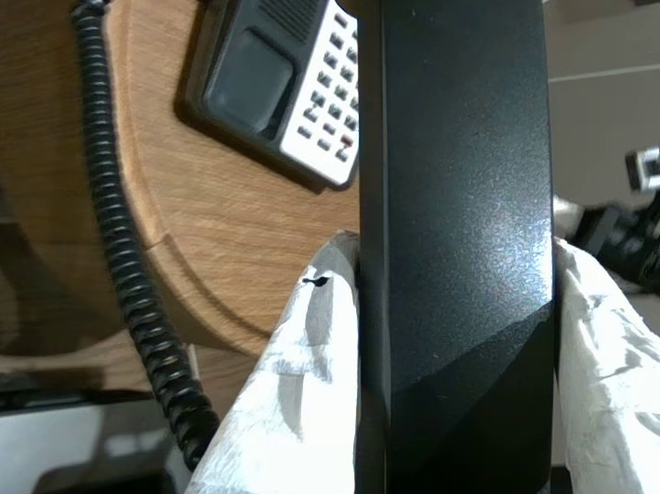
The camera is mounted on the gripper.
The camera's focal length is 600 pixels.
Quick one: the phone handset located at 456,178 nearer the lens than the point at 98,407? yes
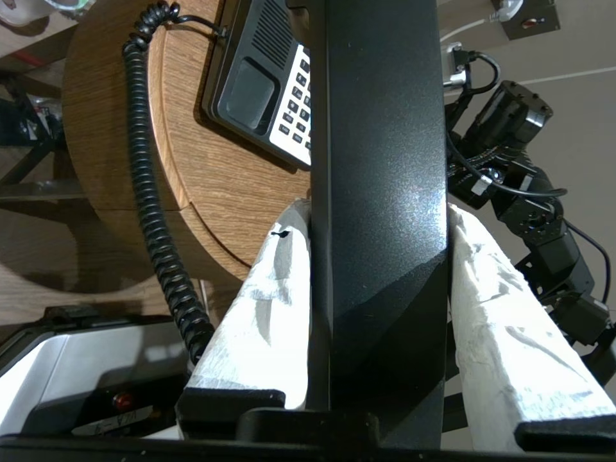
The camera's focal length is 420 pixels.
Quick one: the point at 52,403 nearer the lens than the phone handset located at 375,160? no
